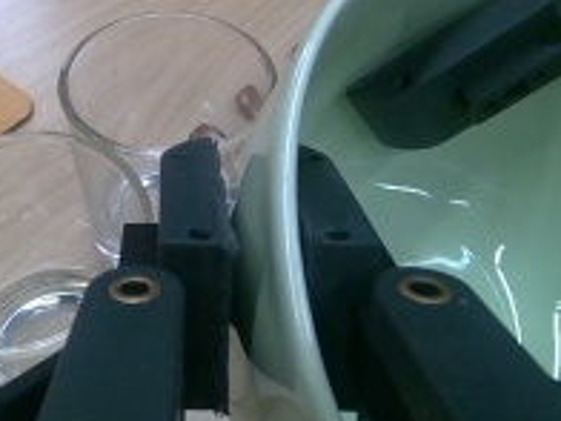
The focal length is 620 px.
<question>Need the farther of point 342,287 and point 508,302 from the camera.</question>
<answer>Point 508,302</answer>
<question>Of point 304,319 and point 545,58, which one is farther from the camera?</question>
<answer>Point 545,58</answer>
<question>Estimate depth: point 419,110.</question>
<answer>11.6cm</answer>
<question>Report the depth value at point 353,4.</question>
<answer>11.0cm</answer>
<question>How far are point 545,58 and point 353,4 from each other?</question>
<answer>3.5cm</answer>
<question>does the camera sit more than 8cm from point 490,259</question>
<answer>Yes</answer>
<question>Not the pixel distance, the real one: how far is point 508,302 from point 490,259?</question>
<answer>1.1cm</answer>
